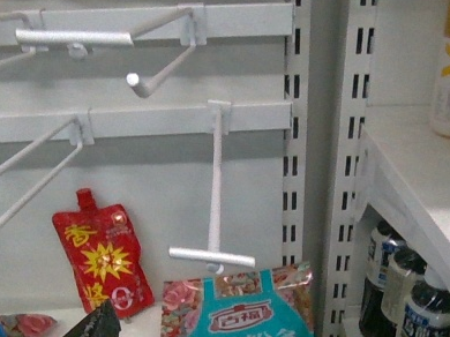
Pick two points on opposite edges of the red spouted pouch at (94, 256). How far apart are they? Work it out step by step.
True size ≈ 8.4 cm
Edges: (72, 265), (137, 241)
Size in the image = √((137 - 72)² + (265 - 241)²) = 69 px
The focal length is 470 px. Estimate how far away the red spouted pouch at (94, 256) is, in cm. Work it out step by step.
Distance = focal length × true size / size in the image = 470 × 8.4 / 69 = 57.2 cm
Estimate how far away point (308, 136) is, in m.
0.568
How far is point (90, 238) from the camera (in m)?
0.558
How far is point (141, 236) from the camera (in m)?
0.578
